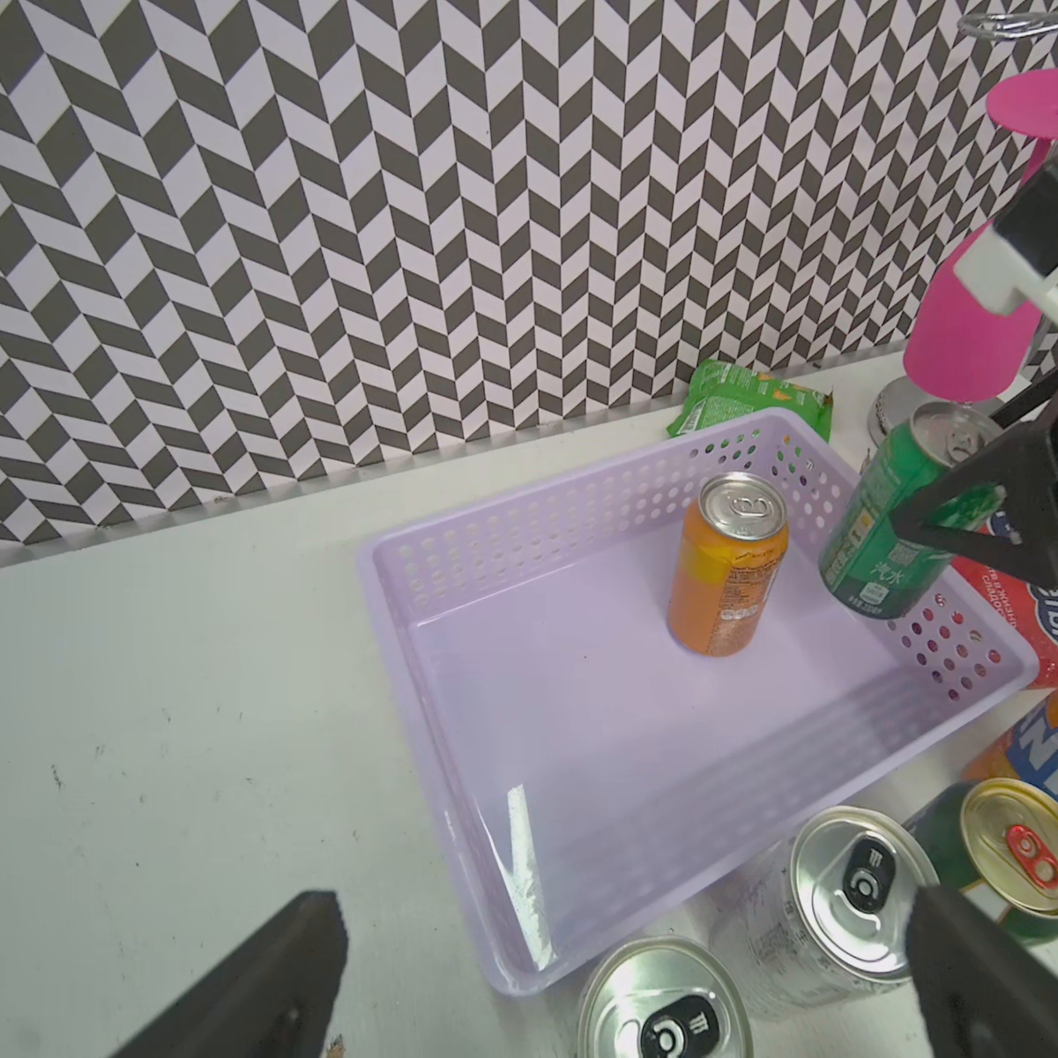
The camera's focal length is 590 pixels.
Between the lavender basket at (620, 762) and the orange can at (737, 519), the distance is 0.161 m.
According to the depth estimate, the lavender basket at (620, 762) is 0.380 m from the camera.
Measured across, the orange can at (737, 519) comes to 0.058 m.
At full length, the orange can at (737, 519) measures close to 0.120 m.
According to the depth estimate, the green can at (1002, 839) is 0.259 m from the camera.
